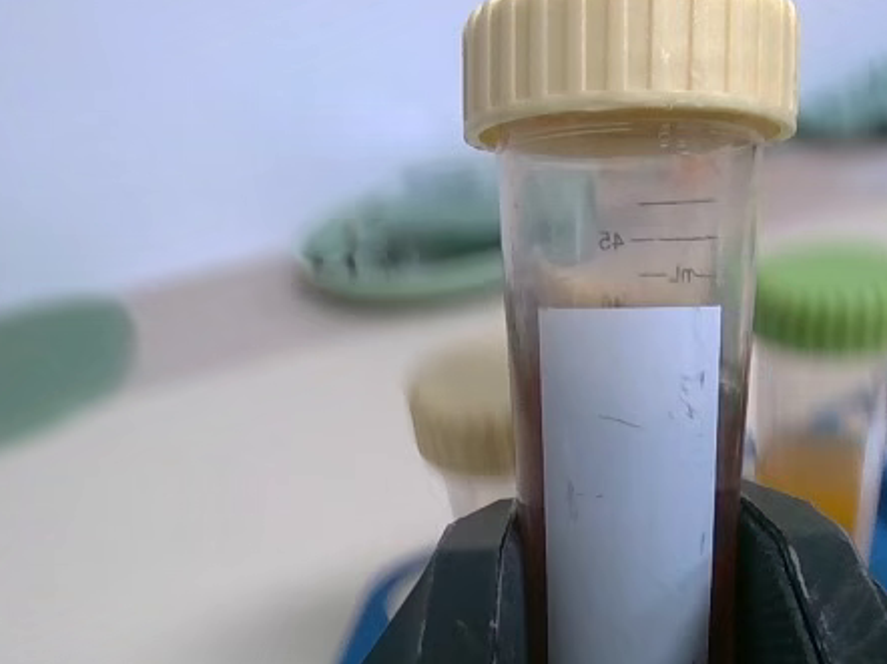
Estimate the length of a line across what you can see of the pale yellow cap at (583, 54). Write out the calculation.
Real size ≈ 3.1 cm
Opposite edges: (464, 59), (795, 47)
Size in pixels = √((795 − 464)² + (59 − 47)²) = 331 px
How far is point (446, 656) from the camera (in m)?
0.067
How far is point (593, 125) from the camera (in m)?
0.070
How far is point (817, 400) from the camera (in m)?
0.166
